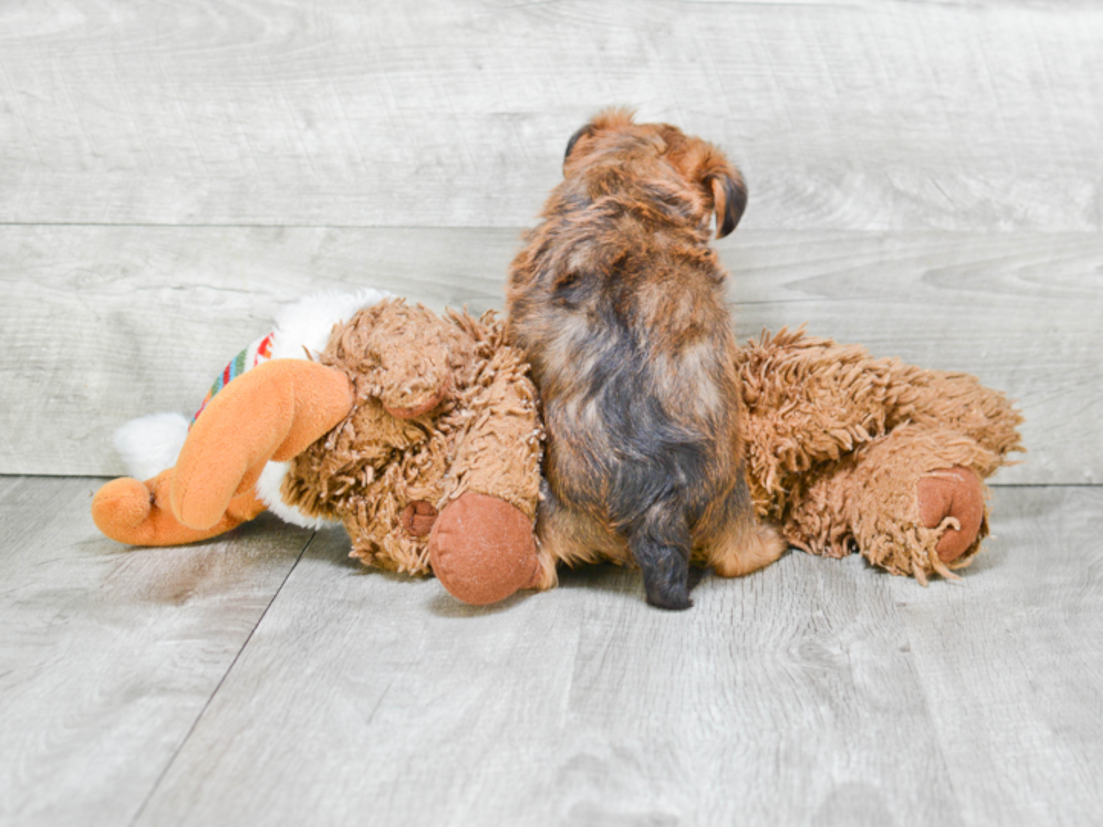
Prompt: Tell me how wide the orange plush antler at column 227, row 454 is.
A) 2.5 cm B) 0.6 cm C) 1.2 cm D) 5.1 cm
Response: D) 5.1 cm

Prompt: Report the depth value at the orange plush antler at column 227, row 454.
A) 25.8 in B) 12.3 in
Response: A) 25.8 in

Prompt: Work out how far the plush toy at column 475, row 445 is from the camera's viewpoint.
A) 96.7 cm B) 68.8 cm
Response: B) 68.8 cm

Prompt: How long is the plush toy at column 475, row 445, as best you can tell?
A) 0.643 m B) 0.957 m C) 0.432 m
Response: C) 0.432 m

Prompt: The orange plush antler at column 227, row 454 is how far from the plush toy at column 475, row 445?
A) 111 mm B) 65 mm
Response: A) 111 mm

